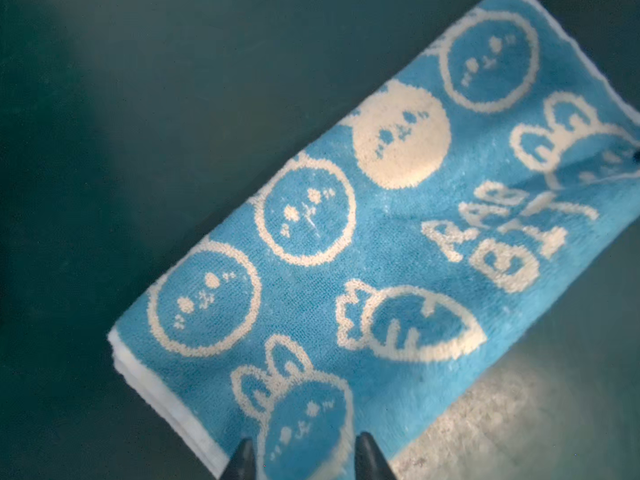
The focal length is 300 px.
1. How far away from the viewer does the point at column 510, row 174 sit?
15.6 centimetres.
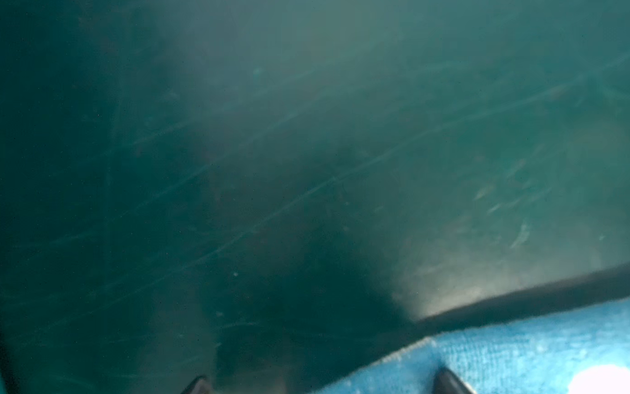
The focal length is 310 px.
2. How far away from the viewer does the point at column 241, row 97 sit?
9.0 centimetres.
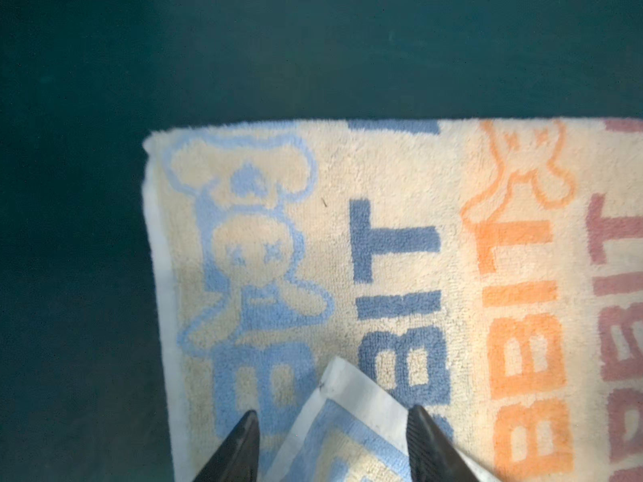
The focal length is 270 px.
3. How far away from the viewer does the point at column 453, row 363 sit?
12.2 centimetres.
